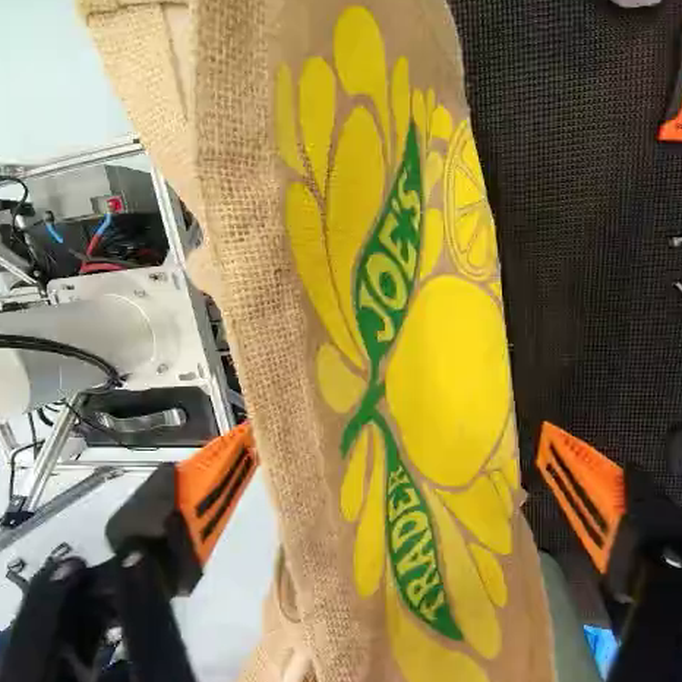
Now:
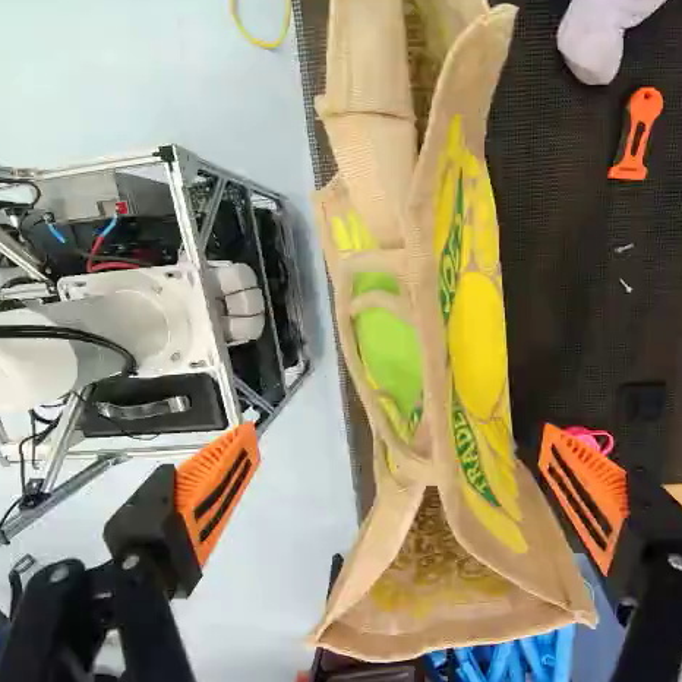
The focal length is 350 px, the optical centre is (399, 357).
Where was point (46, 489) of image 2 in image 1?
[29, 508]
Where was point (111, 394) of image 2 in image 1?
[109, 402]
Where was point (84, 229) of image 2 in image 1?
[75, 228]
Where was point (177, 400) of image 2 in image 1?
[174, 413]
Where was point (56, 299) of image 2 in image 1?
[45, 303]
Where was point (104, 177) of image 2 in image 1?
[98, 170]
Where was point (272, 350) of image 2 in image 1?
hidden
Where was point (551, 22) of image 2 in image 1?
out of view
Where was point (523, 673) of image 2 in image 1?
out of view
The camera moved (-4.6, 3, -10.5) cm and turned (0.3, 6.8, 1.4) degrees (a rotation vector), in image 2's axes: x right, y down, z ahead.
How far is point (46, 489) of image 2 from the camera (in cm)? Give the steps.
Match in image 1: (29, 508)
Lens distortion: too large to triangulate
Estimated depth ≈ 54.4 cm
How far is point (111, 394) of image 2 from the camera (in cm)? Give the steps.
Match in image 1: (109, 402)
Lens distortion: small
Without the rotation = (109, 402) rotated by (-0.3, -6.8, -1.4) degrees = (32, 418)
Parallax in x = 32 - 111 = -79 px
Pixels from centre = 32 - 399 = -367 px
Depth = (focal length * move right - pixels from centre * move ahead) / parallax = (350 * (-4.6) - (-367) * (-10.5)) / (-79) = (-1610 - 3853.5) / (-79) = -5463.5 / (-79) = 69.2 cm
